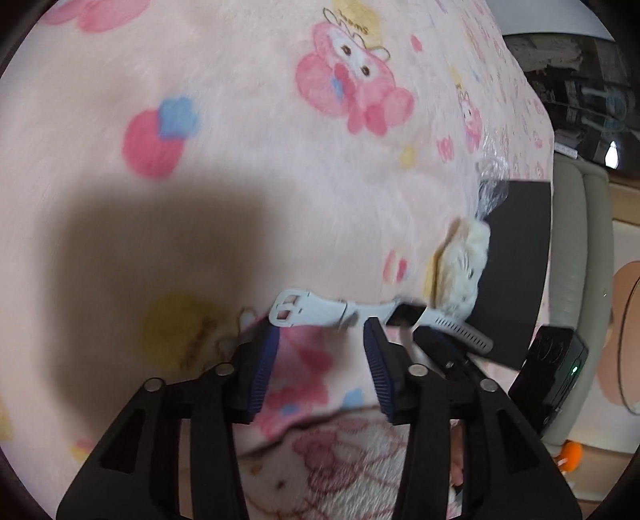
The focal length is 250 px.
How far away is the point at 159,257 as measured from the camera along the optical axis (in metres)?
0.066

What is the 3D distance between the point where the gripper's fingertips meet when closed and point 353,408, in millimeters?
68

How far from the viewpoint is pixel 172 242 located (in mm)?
68

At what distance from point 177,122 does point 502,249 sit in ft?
1.020

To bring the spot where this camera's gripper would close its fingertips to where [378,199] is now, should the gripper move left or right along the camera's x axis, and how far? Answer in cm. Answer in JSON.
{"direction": "right", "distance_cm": 3.2}

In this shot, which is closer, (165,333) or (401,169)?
(165,333)

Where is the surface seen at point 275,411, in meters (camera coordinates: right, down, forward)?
(-0.021, 0.074, 0.105)

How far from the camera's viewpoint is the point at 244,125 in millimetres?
73

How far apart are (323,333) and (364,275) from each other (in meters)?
0.036

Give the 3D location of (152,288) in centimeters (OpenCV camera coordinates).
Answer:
(-5.3, 0.8, 6.5)

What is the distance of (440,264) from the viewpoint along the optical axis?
0.581 ft

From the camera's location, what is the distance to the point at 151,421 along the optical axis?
0.049 m

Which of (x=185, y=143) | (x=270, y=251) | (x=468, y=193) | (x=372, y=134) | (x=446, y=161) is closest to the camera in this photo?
(x=185, y=143)

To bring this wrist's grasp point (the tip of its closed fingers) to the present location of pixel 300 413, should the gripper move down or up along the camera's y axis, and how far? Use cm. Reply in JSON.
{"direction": "down", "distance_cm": 4.7}

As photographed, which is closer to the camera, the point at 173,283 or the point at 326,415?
the point at 173,283

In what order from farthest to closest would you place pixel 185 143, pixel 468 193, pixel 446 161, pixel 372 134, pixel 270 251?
pixel 468 193, pixel 446 161, pixel 372 134, pixel 270 251, pixel 185 143

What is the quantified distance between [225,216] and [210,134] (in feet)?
0.094

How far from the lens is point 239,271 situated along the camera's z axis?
0.274 feet

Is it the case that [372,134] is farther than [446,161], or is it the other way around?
[446,161]

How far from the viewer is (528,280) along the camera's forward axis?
19.3cm

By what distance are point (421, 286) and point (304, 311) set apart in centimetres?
10.3

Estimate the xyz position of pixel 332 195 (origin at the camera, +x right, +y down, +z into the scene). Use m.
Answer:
(0.006, -0.029, 0.103)

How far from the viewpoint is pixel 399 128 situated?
4.87 inches

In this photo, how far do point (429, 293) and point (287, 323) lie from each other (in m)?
0.125

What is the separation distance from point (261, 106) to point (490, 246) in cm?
28.3

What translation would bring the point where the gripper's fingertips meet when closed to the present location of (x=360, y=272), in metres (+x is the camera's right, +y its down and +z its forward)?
(0.022, -0.030, -0.008)

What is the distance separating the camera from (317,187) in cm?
9.7
